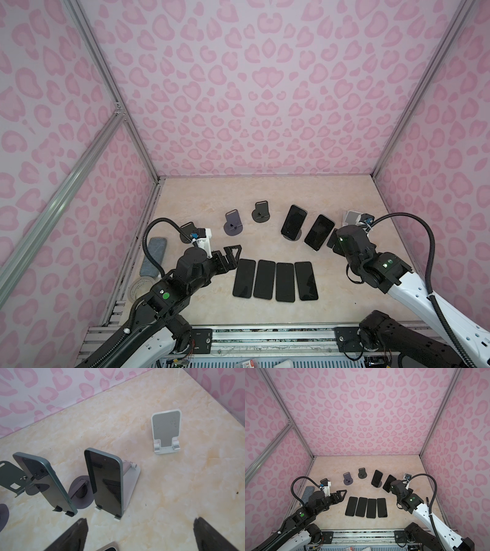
**How far from the camera would you say the dark round-based stand located at (81, 494) is?**
0.304 m

**Left or right of the claw is the white phone stand located at (132, 480)?**
left

**Please estimate how far the white phone stand located at (132, 480) lies ahead of the gripper tips along its pointing axis.**
0.178 m

**Determine the left-right offset of the dark round-based stand located at (81, 494) from the fingertips.**
left by 0.148 m

